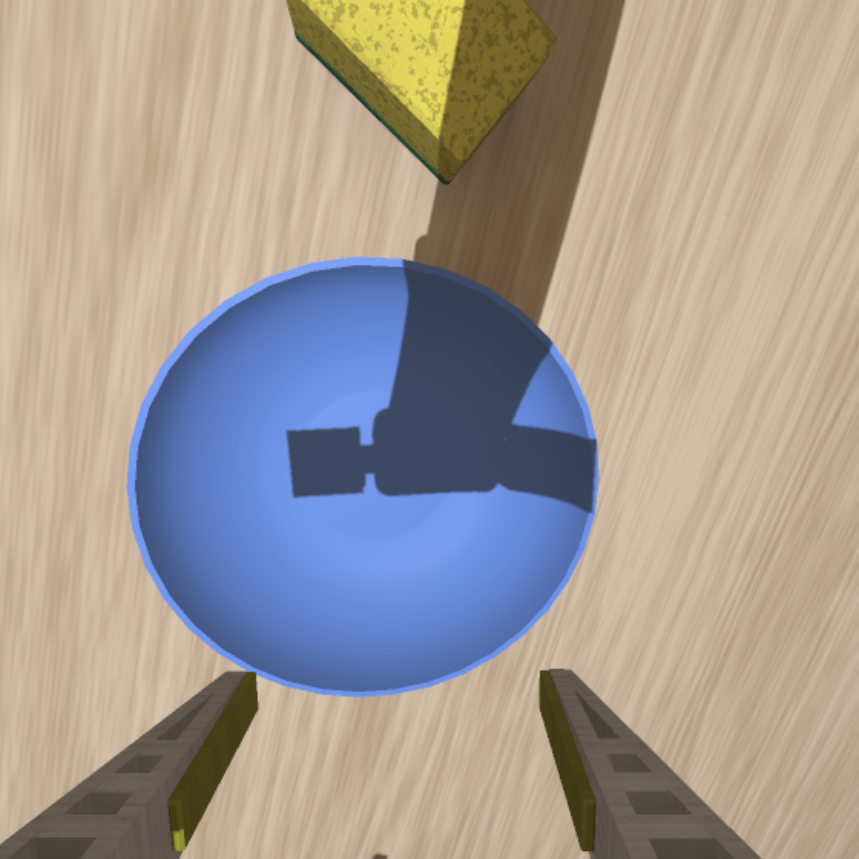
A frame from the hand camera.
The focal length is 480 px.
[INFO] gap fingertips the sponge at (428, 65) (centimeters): 20.2
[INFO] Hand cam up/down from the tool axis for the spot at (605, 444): up
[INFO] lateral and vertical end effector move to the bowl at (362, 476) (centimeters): left 3.0 / up 1.3
